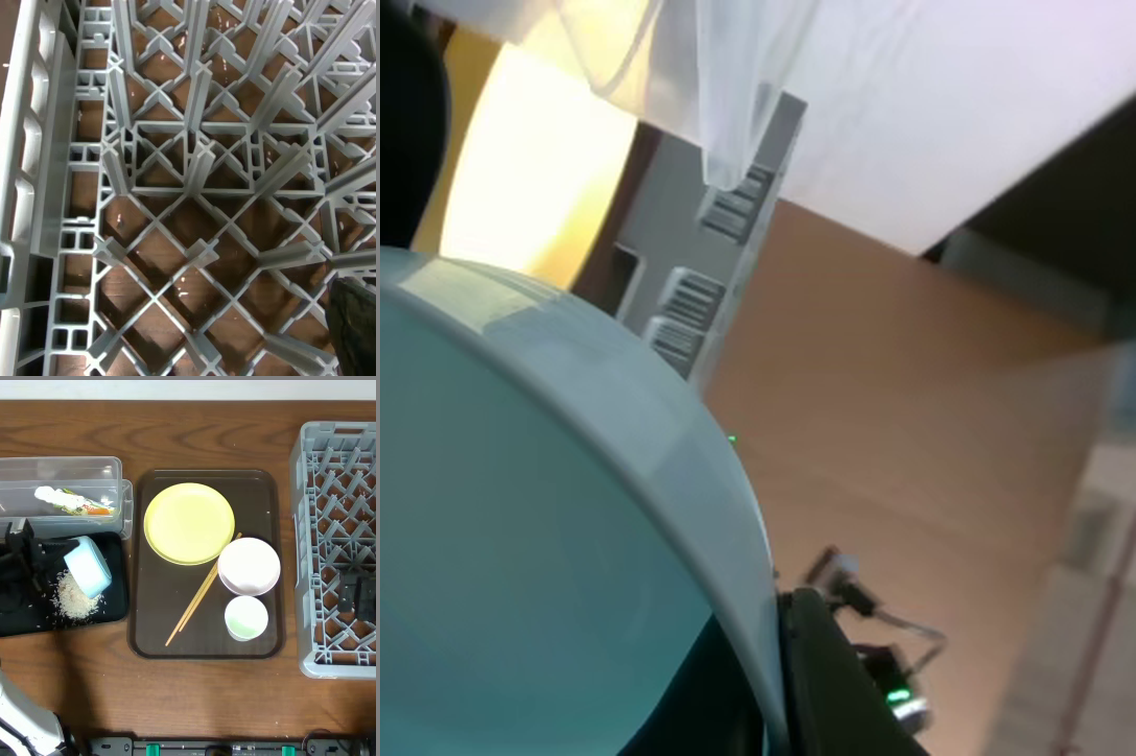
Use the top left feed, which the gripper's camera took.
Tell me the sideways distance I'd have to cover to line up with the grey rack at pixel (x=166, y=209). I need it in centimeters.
1.0 cm right

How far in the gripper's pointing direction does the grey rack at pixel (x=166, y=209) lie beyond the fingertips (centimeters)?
15.0 cm

